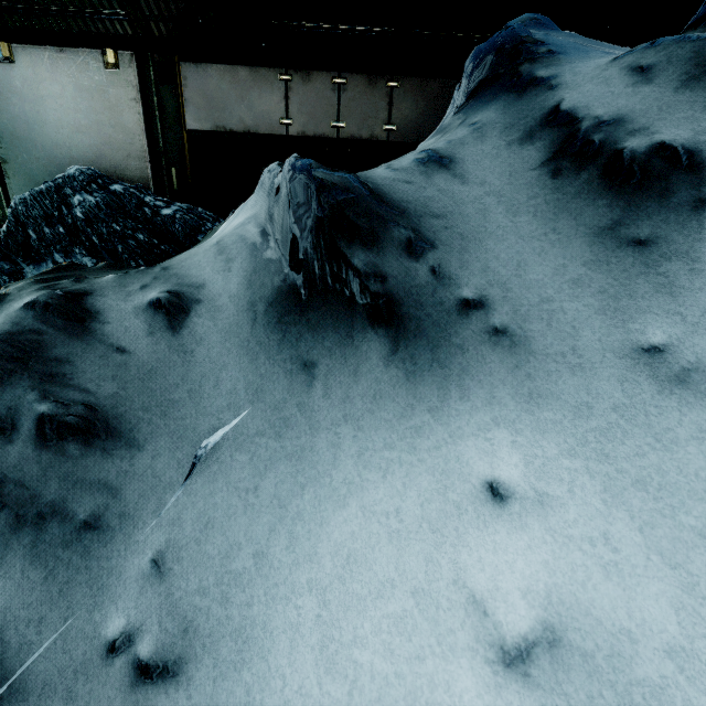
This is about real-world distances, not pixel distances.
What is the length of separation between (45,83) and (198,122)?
149 cm

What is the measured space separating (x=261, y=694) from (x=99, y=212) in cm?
337

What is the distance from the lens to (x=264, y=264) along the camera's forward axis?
1.63m

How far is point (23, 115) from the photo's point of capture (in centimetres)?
359

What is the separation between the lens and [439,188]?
153cm

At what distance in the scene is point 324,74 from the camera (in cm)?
349

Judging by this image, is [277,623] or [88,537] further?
[88,537]

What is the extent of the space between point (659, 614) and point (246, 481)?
1055mm

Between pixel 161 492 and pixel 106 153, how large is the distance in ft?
13.4

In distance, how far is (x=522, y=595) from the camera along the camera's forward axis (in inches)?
29.1

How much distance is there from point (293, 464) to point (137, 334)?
0.98 m

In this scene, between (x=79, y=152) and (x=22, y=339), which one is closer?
(x=22, y=339)

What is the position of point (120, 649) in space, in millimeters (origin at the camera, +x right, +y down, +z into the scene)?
(-617, 787, 938)

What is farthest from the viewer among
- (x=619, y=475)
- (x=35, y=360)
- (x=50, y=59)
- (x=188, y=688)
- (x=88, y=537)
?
(x=50, y=59)

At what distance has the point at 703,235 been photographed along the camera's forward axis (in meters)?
0.98

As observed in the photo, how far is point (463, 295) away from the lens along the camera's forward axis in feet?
3.97

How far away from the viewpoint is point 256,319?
5.00 ft

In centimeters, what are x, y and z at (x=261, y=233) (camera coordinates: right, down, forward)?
(-45, -59, 174)

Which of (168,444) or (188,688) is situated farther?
(168,444)

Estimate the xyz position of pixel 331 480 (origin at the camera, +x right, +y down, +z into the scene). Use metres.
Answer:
(-0.07, 0.39, 1.09)

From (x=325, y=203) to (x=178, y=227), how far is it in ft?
7.06

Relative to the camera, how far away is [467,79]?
6.46ft

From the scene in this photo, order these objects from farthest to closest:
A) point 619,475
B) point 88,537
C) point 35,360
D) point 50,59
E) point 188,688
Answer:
point 50,59
point 35,360
point 88,537
point 188,688
point 619,475
